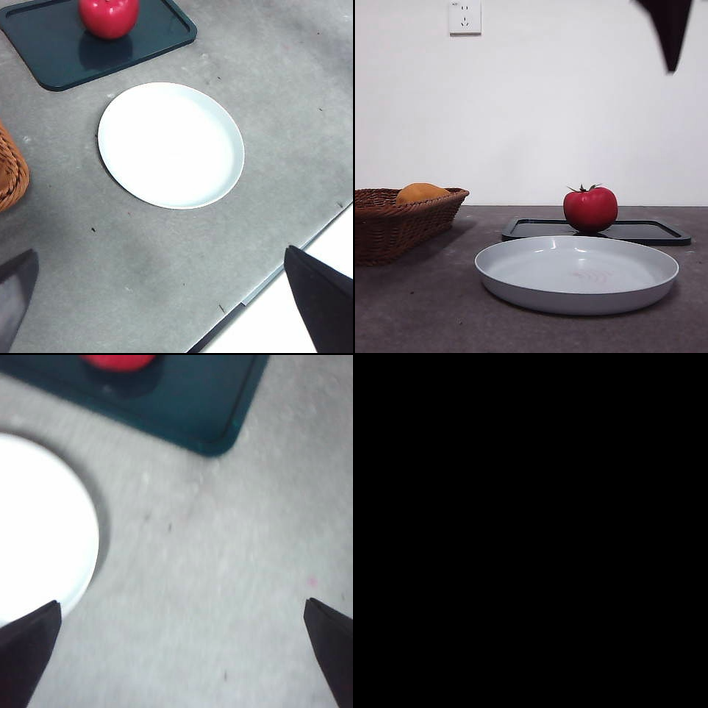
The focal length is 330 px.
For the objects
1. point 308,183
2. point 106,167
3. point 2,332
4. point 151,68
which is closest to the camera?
point 2,332

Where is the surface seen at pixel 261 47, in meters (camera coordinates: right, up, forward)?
(0.142, 0.215, 0.567)

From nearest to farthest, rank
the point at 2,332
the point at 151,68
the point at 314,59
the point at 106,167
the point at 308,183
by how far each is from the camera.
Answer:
the point at 2,332, the point at 106,167, the point at 308,183, the point at 151,68, the point at 314,59

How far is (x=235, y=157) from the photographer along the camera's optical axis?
436mm

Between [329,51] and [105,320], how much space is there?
0.571 meters

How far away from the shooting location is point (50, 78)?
1.409 ft

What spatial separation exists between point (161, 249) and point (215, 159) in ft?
0.459

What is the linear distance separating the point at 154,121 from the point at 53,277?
228 mm

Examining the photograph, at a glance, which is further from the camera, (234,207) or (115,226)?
(234,207)

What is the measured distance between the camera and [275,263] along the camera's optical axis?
39.0cm

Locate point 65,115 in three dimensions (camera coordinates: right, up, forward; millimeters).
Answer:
(-140, 77, 416)

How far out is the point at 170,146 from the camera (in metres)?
0.428

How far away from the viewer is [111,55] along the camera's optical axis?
476mm

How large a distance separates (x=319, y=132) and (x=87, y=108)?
336mm

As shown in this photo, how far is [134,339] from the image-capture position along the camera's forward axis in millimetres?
318

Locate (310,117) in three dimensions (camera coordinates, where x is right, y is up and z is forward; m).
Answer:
(0.203, 0.090, 0.517)

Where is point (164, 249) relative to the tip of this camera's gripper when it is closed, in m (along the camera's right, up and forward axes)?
(-0.009, -0.050, 0.244)

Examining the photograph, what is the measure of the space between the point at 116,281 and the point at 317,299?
0.268 m

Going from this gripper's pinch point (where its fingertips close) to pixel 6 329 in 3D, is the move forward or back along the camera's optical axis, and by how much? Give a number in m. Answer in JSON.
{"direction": "back", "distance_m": 0.023}

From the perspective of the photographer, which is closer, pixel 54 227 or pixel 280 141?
pixel 54 227

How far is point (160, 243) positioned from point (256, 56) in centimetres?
36.1

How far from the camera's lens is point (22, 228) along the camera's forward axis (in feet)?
1.118

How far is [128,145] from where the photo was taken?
412 mm

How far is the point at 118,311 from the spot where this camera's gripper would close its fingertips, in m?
0.234

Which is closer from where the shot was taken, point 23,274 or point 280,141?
point 23,274

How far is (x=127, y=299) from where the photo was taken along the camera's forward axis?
33.3 cm

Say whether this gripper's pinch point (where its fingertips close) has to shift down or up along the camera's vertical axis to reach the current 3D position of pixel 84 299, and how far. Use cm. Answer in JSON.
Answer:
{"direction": "down", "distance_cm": 9.1}
